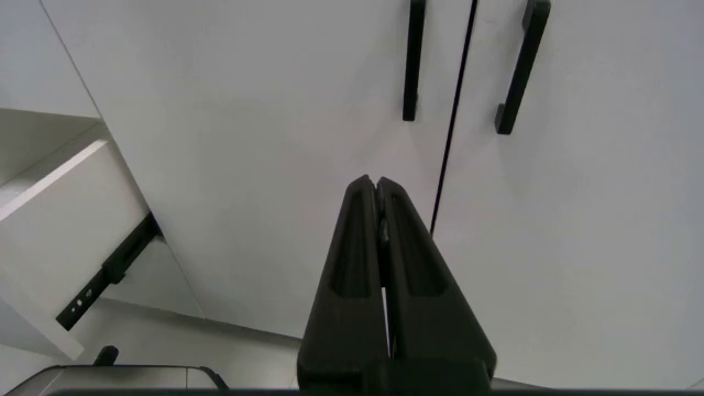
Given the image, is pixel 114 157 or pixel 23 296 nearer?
pixel 23 296

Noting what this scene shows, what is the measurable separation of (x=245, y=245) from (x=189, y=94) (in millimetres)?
230

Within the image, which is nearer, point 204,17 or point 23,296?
point 204,17

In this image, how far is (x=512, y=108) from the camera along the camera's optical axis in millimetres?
286

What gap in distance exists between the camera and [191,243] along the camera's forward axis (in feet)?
1.775

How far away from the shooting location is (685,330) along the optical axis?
0.437 meters

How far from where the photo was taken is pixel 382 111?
0.335m

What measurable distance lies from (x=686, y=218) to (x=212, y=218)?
20.97 inches

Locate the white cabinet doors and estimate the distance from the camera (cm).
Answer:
(275, 143), 38.4 cm

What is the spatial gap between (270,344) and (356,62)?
1.901ft

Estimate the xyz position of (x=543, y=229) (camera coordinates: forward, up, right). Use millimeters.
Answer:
(387, -32, 214)

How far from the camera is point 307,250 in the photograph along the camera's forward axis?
19.26 inches

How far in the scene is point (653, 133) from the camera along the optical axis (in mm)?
297

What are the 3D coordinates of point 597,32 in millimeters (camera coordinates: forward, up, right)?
(259, 123, 184)

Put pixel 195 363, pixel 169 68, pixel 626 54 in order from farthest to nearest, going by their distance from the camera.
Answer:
pixel 195 363 → pixel 169 68 → pixel 626 54

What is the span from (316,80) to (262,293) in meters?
0.385

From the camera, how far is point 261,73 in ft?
1.094

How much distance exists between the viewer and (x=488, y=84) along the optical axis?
300mm
